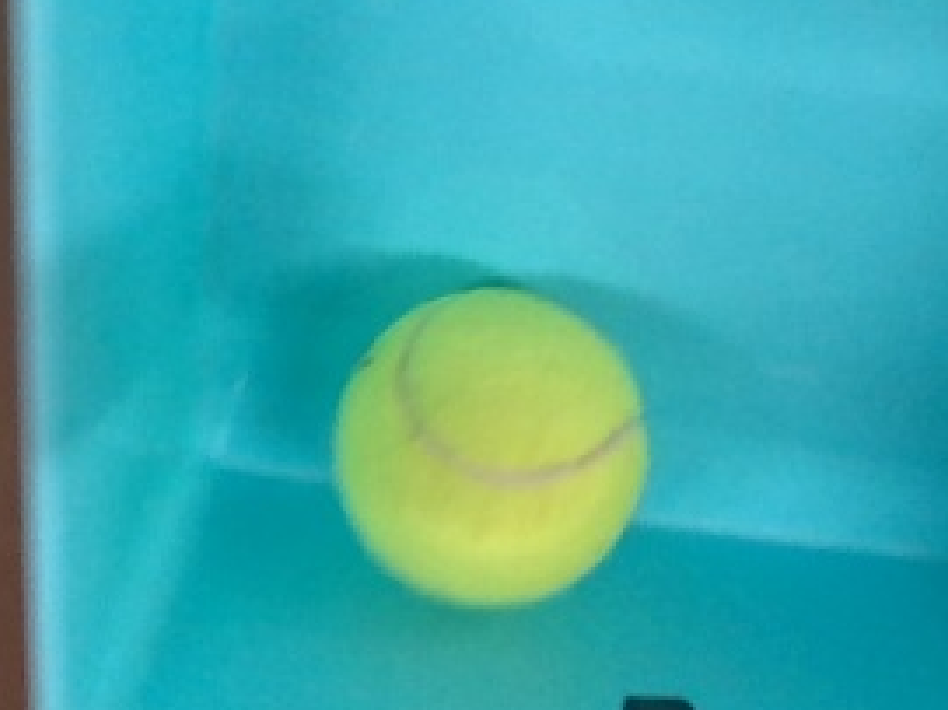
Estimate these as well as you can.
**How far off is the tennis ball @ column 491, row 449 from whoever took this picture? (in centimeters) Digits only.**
28.7

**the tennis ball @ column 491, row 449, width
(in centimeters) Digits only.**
6.9

